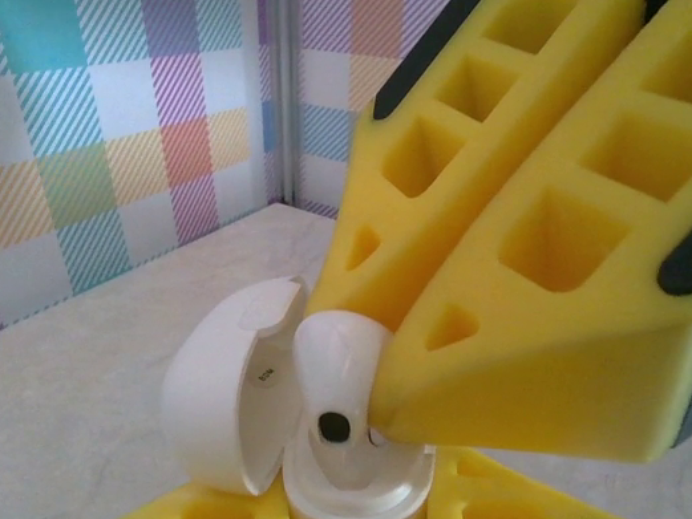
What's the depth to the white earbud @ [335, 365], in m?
0.059 meters.

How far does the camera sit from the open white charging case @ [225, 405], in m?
0.061 meters.

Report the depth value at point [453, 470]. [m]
0.073 meters.

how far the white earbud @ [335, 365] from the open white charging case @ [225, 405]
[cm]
1.4 centimeters.

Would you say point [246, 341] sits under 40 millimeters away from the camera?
No.

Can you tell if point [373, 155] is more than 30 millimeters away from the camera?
Yes.

